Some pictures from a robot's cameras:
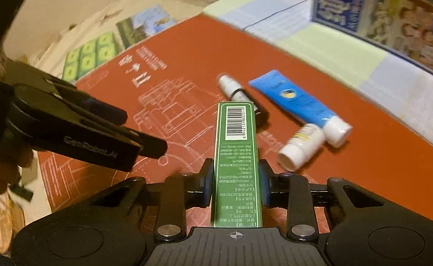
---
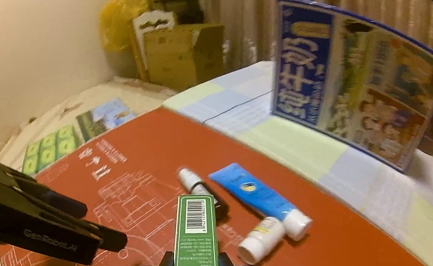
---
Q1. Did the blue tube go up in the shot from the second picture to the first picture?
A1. yes

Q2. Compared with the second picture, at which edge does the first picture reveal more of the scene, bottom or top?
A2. bottom

